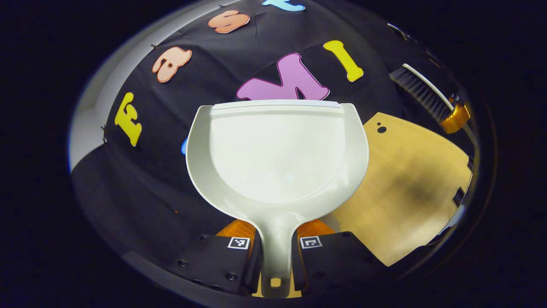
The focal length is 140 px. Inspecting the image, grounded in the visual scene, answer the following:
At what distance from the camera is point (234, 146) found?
0.171m

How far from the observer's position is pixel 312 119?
0.558 ft

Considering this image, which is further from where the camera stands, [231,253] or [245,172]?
[245,172]

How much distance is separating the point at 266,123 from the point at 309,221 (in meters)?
0.137

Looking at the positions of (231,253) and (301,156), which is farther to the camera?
(301,156)

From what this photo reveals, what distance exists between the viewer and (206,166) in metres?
0.154

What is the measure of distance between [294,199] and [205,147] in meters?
0.135

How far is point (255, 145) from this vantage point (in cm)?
17.1

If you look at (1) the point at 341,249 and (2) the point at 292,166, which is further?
(2) the point at 292,166

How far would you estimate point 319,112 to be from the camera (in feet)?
0.546

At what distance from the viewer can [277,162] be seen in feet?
0.549

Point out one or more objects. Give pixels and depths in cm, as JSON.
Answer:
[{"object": "dustpan", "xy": [277, 152], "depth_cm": 16.9}]

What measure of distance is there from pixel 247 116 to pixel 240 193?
0.369 feet

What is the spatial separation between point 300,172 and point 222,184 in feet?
0.317

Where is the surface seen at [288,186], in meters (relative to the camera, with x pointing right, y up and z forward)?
(0.014, -0.040, 0.161)

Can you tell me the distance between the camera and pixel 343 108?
0.533 feet

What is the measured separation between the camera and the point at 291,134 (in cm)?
17.0

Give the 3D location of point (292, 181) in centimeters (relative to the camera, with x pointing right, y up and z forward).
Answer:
(1.9, -3.3, 16.2)
